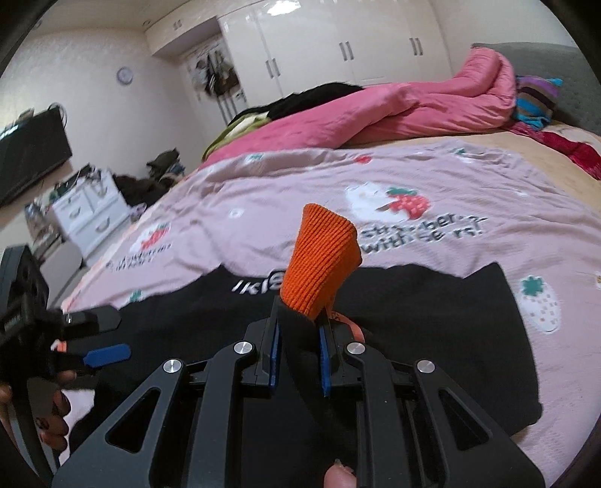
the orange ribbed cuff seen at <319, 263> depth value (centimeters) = 10.2
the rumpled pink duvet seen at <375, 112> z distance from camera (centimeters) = 67.1
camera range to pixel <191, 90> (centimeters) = 251.8
